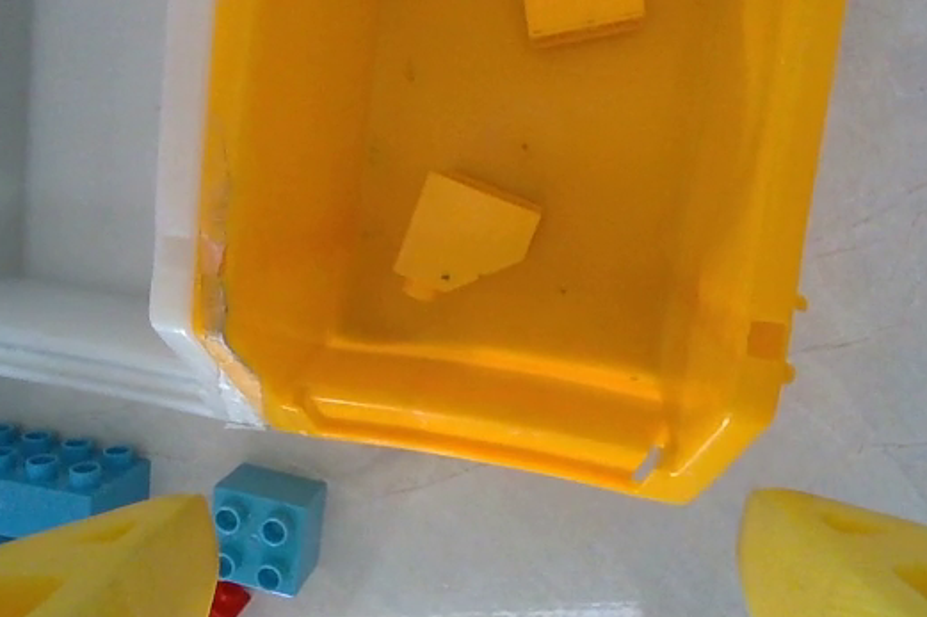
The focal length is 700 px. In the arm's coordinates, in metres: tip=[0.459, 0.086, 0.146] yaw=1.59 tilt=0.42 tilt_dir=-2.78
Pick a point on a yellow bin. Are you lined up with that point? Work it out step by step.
Yellow bin: at (488, 392)
Going straight down, the gripper lands at: (532, 351)
Offset right in the picture ≈ -0.011 m
Offset up in the picture ≈ -0.007 m
Picture right, in the arm's axes = (cos(yaw), sin(yaw)) = (cos(1.59), sin(1.59)) = (-0.019, 1.000)
Picture up, in the arm's axes = (-sin(yaw), cos(yaw)) = (-1.000, -0.019)
Move = offset right × picture right + offset up × picture up = -0.011 × (-0.019, 1.000) + (-0.007) × (-1.000, -0.019) = (0.007, -0.011) m
Goal = tip + move = (0.459, 0.086) + (0.007, -0.011) = (0.466, 0.075) m
Distance to move = √(0.007² + (-0.011)²) = 0.013 m
Lined up (within 0.02 m)? 0.013 < 0.02, so yes
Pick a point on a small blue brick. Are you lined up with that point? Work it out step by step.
Small blue brick: at (267, 527)
Going straight down, the gripper lands at: (532, 351)
Offset right in the picture ≈ -0.083 m
Offset up in the picture ≈ -0.055 m
Picture right, in the arm's axes = (cos(yaw), sin(yaw)) = (cos(1.59), sin(1.59)) = (-0.019, 1.000)
Picture up, in the arm's axes = (-sin(yaw), cos(yaw)) = (-1.000, -0.019)
Move = offset right × picture right + offset up × picture up = -0.083 × (-0.019, 1.000) + (-0.055) × (-1.000, -0.019) = (0.057, -0.082) m
Goal = tip + move = (0.459, 0.086) + (0.057, -0.082) = (0.516, 0.004) m
Distance to move = √(0.057² + (-0.082)²) = 0.100 m
Lined up (within 0.02 m)? 0.100 ≥ 0.02, so no
